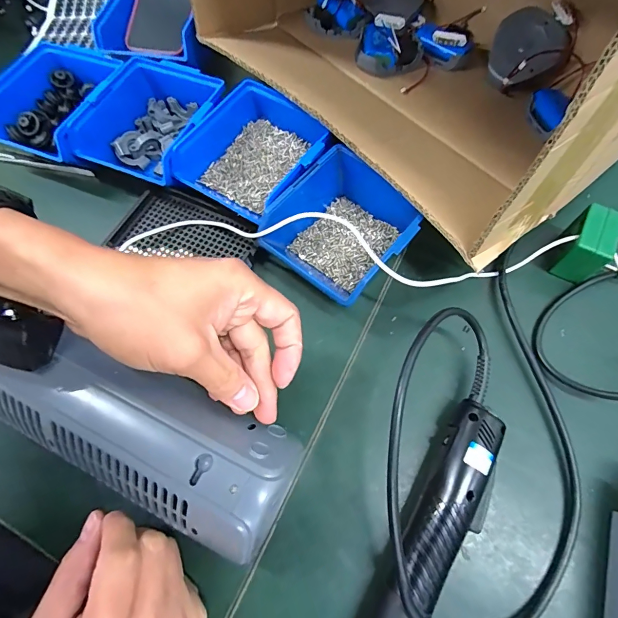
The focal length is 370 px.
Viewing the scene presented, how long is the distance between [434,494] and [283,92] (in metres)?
0.38

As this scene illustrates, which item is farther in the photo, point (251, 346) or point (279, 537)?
point (279, 537)

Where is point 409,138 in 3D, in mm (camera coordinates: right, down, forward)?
(104, -176, 375)

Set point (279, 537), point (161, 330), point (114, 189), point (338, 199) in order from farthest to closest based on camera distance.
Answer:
1. point (114, 189)
2. point (338, 199)
3. point (279, 537)
4. point (161, 330)

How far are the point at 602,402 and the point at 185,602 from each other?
0.34 metres

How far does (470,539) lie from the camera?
273 millimetres

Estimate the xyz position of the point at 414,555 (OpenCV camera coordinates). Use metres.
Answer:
(0.071, 0.163, 0.248)

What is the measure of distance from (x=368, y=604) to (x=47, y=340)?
277mm

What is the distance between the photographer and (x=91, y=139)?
1.335 feet

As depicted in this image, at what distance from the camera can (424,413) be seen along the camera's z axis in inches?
12.13

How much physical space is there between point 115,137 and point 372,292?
13.04 inches

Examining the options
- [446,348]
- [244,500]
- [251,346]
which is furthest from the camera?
[446,348]

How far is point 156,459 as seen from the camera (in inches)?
9.25

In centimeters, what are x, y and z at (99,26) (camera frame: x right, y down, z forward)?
(-25.0, -33.9, 45.6)

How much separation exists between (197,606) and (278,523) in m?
0.07

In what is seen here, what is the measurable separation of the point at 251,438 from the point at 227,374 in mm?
48

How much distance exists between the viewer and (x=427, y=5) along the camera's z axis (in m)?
0.48

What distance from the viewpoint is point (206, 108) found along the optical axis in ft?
1.23

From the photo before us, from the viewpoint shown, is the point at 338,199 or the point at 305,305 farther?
the point at 338,199

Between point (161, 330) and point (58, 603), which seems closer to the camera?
point (161, 330)

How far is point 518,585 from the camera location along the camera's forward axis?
26.0cm

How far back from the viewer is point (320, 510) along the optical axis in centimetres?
28.7

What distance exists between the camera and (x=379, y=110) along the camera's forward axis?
1.290 feet
